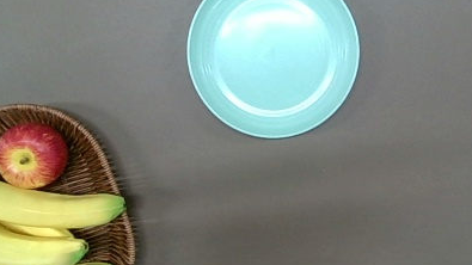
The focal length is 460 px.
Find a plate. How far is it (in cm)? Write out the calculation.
Pixel: (273, 48)
Opposite edges: (188, 51), (359, 51)
Size in pixels = 359 - 188 = 171 px
Actual size ≈ 19.7 cm
Distance = focal length * actual size / size in pixels = 460 * 19.7 / 171 = 53.0 cm
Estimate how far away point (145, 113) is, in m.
0.57
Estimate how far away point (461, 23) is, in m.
0.55
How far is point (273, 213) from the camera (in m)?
0.58
